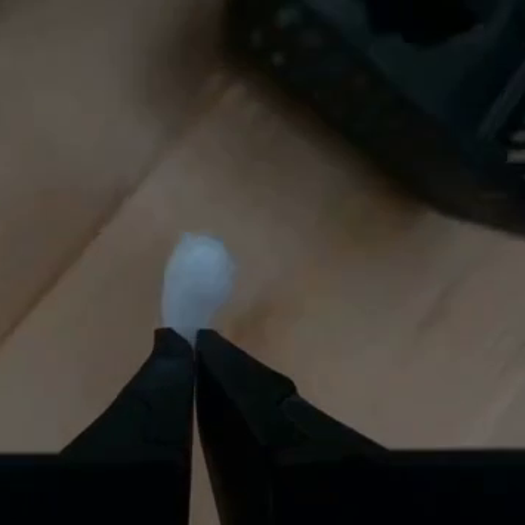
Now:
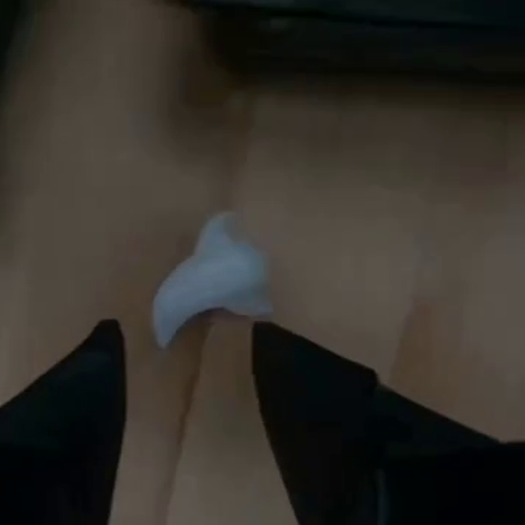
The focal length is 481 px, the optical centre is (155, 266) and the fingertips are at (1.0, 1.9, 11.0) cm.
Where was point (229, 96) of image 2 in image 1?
[212, 74]
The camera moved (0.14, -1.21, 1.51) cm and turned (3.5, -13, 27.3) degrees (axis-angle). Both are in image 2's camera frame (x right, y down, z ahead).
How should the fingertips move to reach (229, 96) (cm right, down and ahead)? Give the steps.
Match in image 1: (212, 74)
Lens distortion: small
With the camera's turn undone = (212, 74) rotated by (-3.5, 13, -27.3) degrees = (230, 71)
Parallax in y = 71 - 96 = -25 px
Pixels from centre = 71 - 266 = -195 px
Depth = (focal length * move down - pixels from centre * move ahead) / parallax = (481 * (-1.21) - (-195) * 1.51) / (-25) = (-582.01 - (-294.45)) / (-25) = -287.56 / (-25) = 11.5 cm
Right of the camera = (x - centre x) * depth / focal length = (229 - 155) * 11.5 / 481 = 1.8 cm
Down from the camera = (y - centre y) * depth / focal length = (96 - 266) * 11.5 / 481 = -4.1 cm
Offset = (right, down, depth) - fingertips = (1.8, -4.1, 11.5) - (1.0, 1.9, 11.0) = (0.8, -6.0, 0.5) cm
Between the fingers? no
